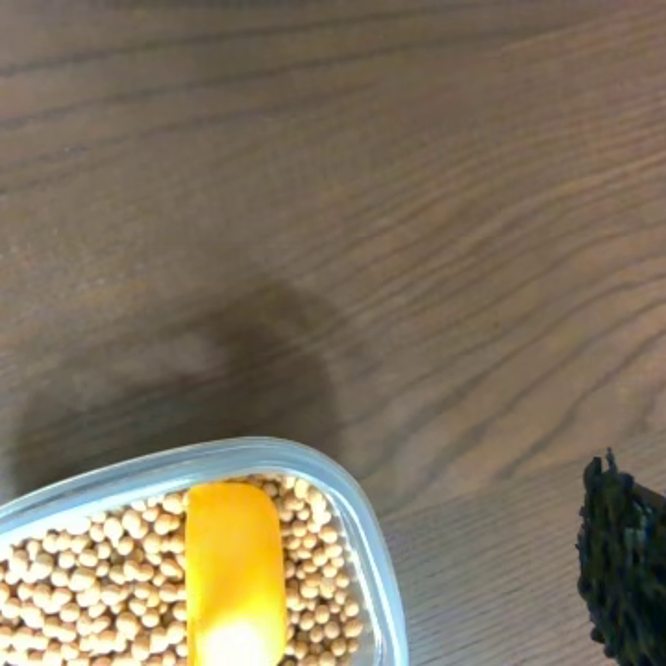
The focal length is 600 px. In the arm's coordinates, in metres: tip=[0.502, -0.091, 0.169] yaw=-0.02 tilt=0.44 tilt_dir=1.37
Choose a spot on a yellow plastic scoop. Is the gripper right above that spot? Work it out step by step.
Yellow plastic scoop: pixel (237, 616)
Spot straight below the gripper: (231, 431)
Error right in the image ~ 0.001 m
Error up in the image ~ -0.052 m
Image right, in the arm's axes = (cos(yaw), sin(yaw)) = (cos(-0.02), sin(-0.02)) = (1.000, -0.020)
Image up, in the arm's axes = (-sin(yaw), cos(yaw)) = (0.020, 1.000)
Move = error right * image right + error up * image up = 0.001 * (1.000, -0.020) + (-0.052) * (0.020, 1.000) = (0.000, -0.052) m
Target = tip + move = (0.502, -0.091) + (0.000, -0.052) = (0.502, -0.143) m
Distance to move = sqrt(0.000**2 + (-0.052)**2) = 0.052 m
Lined up (within 0.02 m)? 0.052 >= 0.02, so no
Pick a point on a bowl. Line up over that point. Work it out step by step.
Bowl: pixel (163, 472)
Spot straight below the gripper: (231, 431)
Error right in the image ~ -0.024 m
Error up in the image ~ -0.013 m
Image right, in the arm's axes = (cos(yaw), sin(yaw)) = (cos(-0.02), sin(-0.02)) = (1.000, -0.020)
Image up, in the arm's axes = (-sin(yaw), cos(yaw)) = (0.020, 1.000)
Move = error right * image right + error up * image up = -0.024 * (1.000, -0.020) + (-0.013) * (0.020, 1.000) = (-0.024, -0.013) m
Target = tip + move = (0.502, -0.091) + (-0.024, -0.013) = (0.478, -0.104) m
Distance to move = sqrt((-0.024)**2 + (-0.013)**2) = 0.027 m
Lined up already (within 0.02 m)? 0.027 >= 0.02, so no
